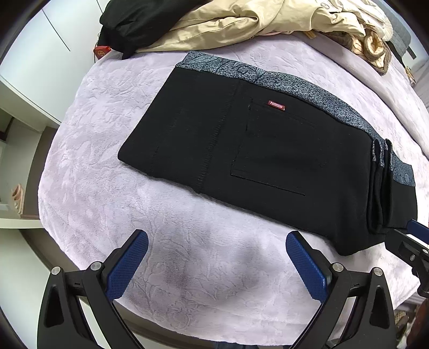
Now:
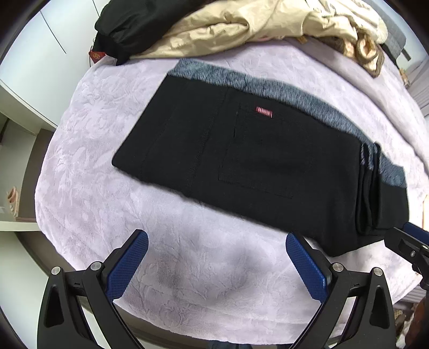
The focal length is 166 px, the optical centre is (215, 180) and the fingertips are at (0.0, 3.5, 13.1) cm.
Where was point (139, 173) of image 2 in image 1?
[147, 168]
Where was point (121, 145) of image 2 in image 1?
[127, 138]
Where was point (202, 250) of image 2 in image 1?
[213, 249]
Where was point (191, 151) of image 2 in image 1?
[202, 145]
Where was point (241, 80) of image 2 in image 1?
[253, 74]
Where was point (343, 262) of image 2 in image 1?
[347, 262]
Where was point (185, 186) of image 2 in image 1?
[195, 182]
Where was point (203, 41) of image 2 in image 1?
[212, 34]
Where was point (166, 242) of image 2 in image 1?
[175, 240]
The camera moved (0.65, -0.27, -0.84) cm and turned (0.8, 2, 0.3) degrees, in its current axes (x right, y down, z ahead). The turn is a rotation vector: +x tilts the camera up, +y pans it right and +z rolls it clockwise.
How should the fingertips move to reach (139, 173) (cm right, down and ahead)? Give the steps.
Match in image 1: (147, 168)
Lens distortion: small
Without the rotation = (147, 168) rotated by (-0.8, -2, -0.3) degrees = (140, 171)
Parallax in y = 171 - 173 = -2 px, too small to triangulate
Depth ≈ 17.2 cm
Right of the camera ≈ -8.5 cm
Down from the camera ≈ -0.8 cm
Offset = (right, down, depth) - fingertips = (-8.5, -0.8, 17.2) - (0.0, 3.5, 13.1) = (-8.5, -4.3, 4.1) cm
Between the fingers? no
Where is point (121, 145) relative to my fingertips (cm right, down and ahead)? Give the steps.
Match in image 1: (127, 138)
Lens distortion: too large to triangulate
Depth ≈ 17.5 cm
Right of the camera ≈ -11.4 cm
Down from the camera ≈ -4.3 cm
Offset = (right, down, depth) - fingertips = (-11.4, -4.3, 17.5) - (0.0, 3.5, 13.1) = (-11.4, -7.8, 4.4) cm
Between the fingers? no
